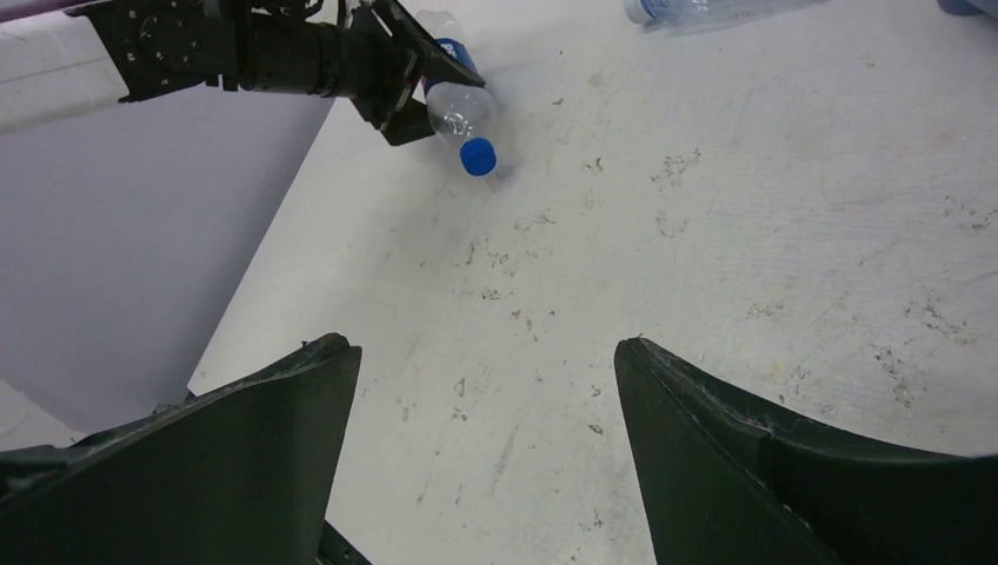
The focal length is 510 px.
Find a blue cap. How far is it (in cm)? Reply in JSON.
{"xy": [476, 150], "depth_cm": 44.1}
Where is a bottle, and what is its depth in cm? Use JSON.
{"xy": [463, 108], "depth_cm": 46.4}
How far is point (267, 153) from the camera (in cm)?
76.5
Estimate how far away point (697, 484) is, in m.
0.093
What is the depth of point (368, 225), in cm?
58.1
